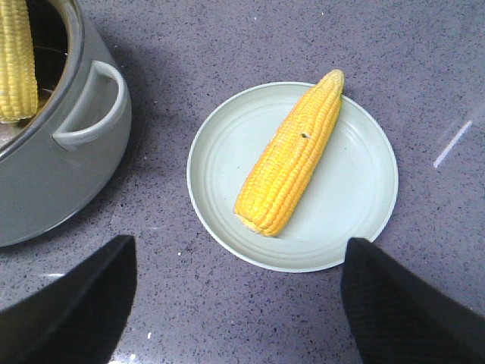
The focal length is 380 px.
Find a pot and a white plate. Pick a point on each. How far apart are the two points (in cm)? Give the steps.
Pot: at (61, 155), depth ≈ 28.5 cm
White plate: at (347, 201), depth ≈ 35.8 cm
Difference in the image plane ≈ 23.7 cm
Depth difference = 35.8 − 28.5 = 7.3 cm
Straight-line distance = √(difference in the image plane² + depth difference²) = √(23.7² + 7.3²) = 24.8 cm
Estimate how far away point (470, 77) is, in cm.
42.6
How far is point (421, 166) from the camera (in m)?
0.38
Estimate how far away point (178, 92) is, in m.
0.43
